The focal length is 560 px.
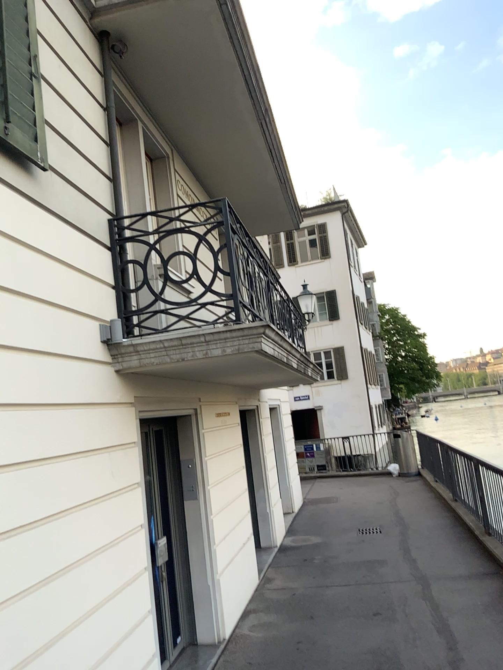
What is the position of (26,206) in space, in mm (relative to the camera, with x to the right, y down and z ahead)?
(-1171, -654, 2893)

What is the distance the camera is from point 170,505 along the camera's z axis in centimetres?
495

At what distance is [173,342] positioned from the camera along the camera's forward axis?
3.61 metres

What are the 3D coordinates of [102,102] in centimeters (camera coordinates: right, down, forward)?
(-111, -171, 414)

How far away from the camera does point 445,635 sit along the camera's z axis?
4723mm

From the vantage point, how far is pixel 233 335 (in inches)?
139

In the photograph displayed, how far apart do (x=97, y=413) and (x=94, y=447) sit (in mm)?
213

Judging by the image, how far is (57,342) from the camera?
3021 mm

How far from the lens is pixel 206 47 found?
14.8ft

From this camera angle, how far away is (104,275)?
377 cm

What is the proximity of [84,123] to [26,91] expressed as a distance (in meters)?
0.98

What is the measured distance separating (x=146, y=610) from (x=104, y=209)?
2.75 m

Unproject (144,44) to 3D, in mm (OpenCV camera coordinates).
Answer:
(-875, -2331, 4512)

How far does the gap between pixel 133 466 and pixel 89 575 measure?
879 millimetres

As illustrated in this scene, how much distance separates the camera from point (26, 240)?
9.35ft

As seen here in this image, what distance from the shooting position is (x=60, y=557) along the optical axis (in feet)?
8.97
